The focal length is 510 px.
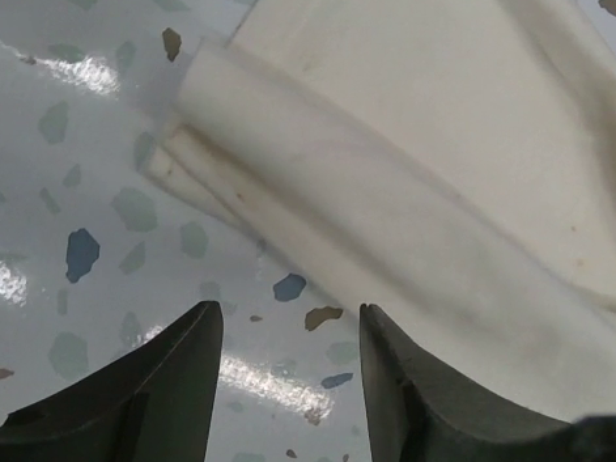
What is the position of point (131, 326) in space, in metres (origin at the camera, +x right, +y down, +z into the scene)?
(-0.074, 0.040, 0.214)

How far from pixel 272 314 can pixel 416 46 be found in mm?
140

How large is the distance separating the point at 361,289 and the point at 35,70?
0.161 metres

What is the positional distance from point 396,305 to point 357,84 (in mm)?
104

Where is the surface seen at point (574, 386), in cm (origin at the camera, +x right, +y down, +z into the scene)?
(13.4, 7.8, 25.1)

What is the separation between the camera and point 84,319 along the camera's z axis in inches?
8.19

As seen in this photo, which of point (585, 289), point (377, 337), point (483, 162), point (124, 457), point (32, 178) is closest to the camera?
point (124, 457)

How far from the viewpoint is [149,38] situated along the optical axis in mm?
200

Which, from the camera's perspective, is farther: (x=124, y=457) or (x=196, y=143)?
(x=196, y=143)

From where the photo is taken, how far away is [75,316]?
0.207m

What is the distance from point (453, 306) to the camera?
235 millimetres

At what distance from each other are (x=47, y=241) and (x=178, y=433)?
13.1 cm

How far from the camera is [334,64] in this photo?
22.4 cm

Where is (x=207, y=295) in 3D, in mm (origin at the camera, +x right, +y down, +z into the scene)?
(-44, 28, 222)

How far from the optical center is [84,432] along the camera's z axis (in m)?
0.062

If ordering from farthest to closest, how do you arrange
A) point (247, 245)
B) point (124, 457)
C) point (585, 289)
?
point (585, 289) → point (247, 245) → point (124, 457)

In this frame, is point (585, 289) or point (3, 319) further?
point (585, 289)

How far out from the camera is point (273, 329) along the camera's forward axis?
0.233 m

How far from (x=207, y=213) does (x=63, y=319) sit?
7.1cm

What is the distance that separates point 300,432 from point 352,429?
2.7 centimetres

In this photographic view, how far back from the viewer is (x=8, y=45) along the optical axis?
0.187 m

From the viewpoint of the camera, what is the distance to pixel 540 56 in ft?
0.842

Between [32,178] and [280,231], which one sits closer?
[32,178]
